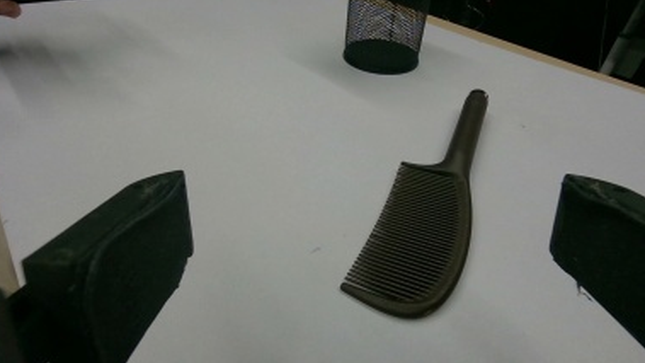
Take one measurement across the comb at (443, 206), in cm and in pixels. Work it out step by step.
Physical size: about 5.2 cm
Endpoints: (394, 182), (470, 220)
Size in the image = sqrt((470 - 394)^2 + (220 - 182)^2) = 85 px
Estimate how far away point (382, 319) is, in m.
0.172
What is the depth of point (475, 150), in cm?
26.6
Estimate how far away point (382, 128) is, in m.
0.298
